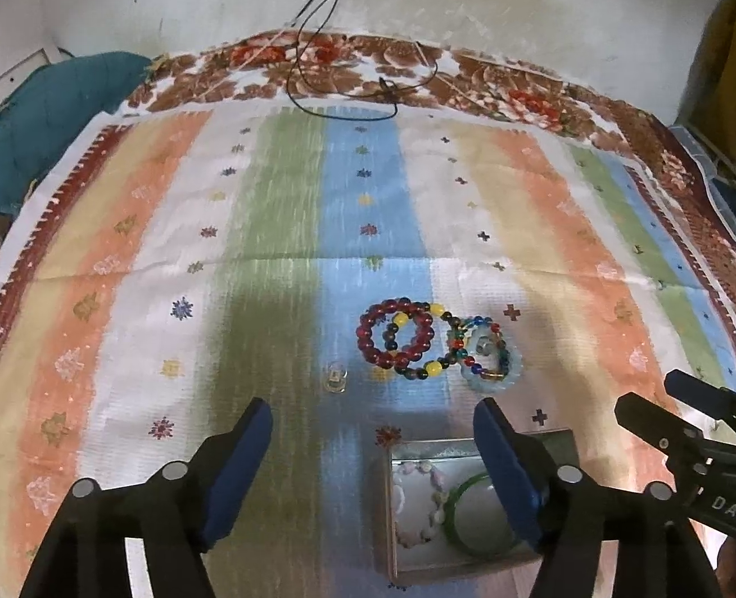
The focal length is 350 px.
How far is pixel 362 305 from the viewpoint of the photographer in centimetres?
33.5

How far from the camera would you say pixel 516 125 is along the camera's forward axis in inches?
25.43

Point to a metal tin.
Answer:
(386, 515)

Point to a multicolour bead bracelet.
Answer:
[469,351]

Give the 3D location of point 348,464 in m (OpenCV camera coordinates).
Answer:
(-0.015, 0.127, 0.244)

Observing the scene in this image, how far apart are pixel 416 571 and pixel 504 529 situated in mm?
79

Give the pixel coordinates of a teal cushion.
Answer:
(28,131)

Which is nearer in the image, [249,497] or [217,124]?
[249,497]

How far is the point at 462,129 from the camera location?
589 millimetres

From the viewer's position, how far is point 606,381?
0.31 meters

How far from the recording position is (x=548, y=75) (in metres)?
0.77

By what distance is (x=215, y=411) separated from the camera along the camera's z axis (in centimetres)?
25.3

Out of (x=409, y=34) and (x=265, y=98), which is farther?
(x=409, y=34)

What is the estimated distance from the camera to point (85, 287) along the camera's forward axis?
11.94 inches

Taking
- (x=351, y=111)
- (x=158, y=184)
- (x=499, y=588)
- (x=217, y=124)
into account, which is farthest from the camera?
(x=351, y=111)

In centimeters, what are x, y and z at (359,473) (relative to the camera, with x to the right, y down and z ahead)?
(-0.7, 13.3, 24.1)

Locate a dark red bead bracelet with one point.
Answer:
(397,332)

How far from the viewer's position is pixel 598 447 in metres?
0.26

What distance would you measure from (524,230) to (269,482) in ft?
1.39

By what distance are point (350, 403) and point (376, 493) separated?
7.8 centimetres

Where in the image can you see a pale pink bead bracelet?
(421, 500)

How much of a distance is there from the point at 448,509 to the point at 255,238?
0.33 m

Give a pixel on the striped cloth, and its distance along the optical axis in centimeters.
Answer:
[535, 216], 45.5 centimeters
